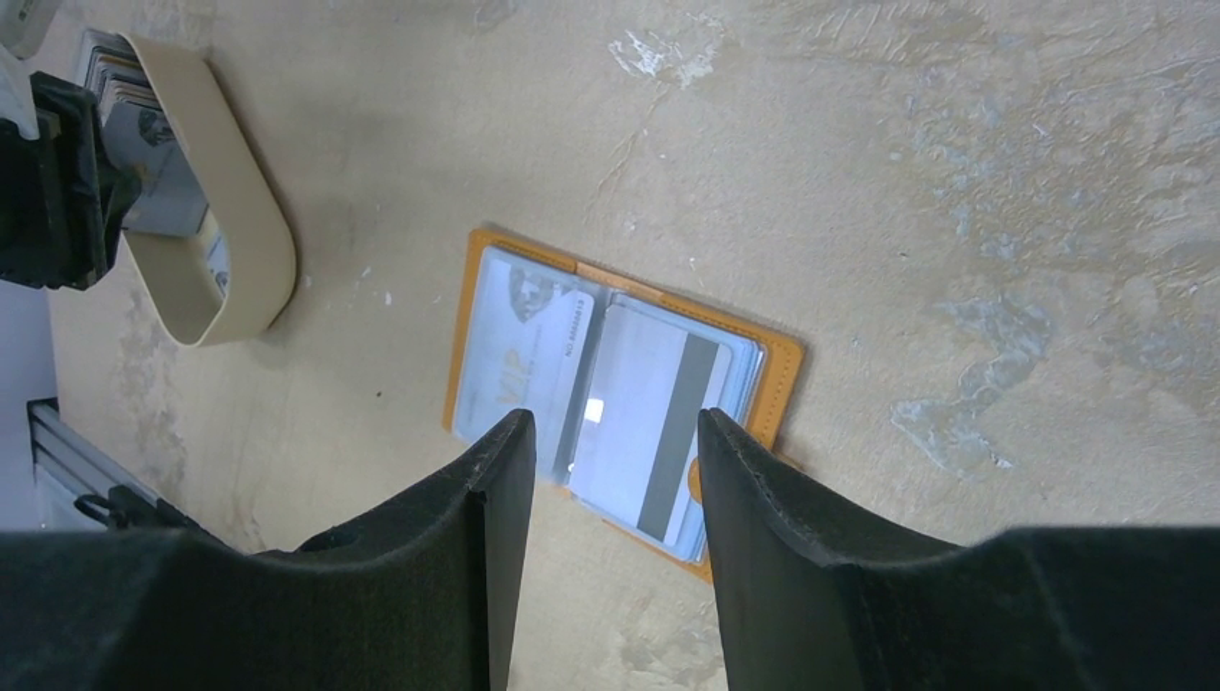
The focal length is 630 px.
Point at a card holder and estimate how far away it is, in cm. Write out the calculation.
Position in the image: (590, 349)
Edge pixels: (565, 488), (643, 283)
Span in pixels = √((643 - 565)² + (488 - 283)²) = 219 px
True span ≈ 9.5 cm
Distance = focal length × true span / span in pixels = 630 × 9.5 / 219 = 27.3 cm
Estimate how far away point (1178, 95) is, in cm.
15.9
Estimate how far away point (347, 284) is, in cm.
34.6
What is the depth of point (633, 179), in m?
0.245
